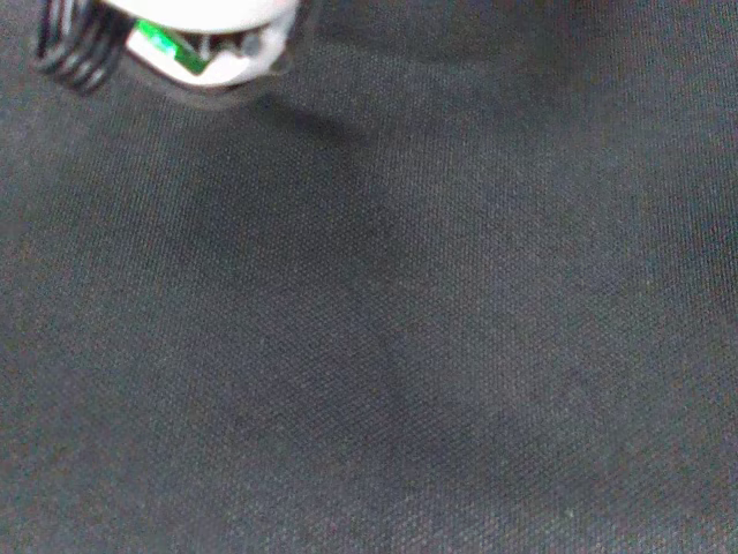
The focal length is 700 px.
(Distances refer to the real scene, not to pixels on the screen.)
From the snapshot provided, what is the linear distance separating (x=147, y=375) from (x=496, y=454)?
0.056 m

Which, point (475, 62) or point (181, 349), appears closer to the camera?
point (181, 349)

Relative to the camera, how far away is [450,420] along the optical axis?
0.110 metres

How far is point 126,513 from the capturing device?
105mm

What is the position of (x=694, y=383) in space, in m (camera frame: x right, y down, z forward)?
(0.051, 0.017, 0.113)

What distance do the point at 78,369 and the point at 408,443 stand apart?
0.054 m

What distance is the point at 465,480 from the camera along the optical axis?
10.7cm

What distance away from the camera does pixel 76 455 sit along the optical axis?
0.354ft

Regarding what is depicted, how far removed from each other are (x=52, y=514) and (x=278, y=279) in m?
0.049

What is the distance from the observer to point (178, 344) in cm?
11.5

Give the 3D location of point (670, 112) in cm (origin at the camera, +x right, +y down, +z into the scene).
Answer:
(5.6, -3.1, 13.3)

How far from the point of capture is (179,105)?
0.133m

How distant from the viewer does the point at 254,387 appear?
11.2 centimetres

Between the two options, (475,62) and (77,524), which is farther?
(475,62)

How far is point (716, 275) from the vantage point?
0.396 ft

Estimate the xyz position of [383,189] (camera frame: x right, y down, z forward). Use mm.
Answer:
(2, -16, 126)

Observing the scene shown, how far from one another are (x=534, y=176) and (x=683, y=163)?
27 millimetres

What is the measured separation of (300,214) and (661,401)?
0.067 m

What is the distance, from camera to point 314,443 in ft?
0.357

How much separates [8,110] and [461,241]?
0.087 metres
